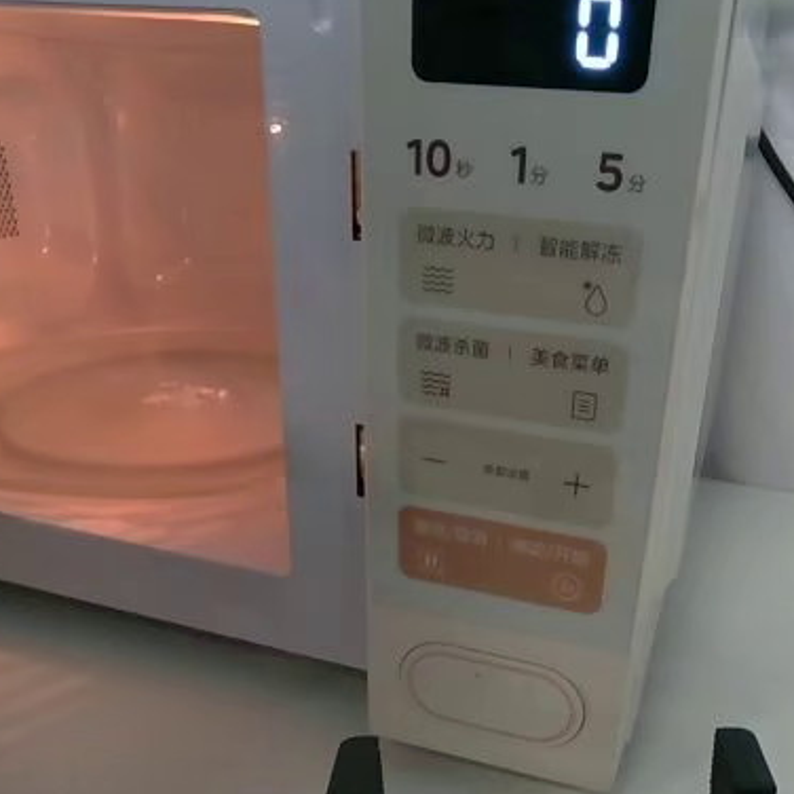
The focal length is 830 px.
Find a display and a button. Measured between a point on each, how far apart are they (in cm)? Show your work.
Display: at (605, 30), depth ≈ 17.3 cm
Button: at (495, 695), depth ≈ 25.1 cm
Difference across the image ≈ 16.0 cm
Depth difference = 25.1 - 17.3 = 7.8 cm
Distance = √(difference across the image² + depth difference²) = √(16.0² + 7.8²) = 17.8 cm
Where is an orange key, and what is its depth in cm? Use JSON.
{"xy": [499, 569], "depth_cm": 23.2}
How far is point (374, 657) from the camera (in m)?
0.258
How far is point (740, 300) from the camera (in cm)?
48.3
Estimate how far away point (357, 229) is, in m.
0.207
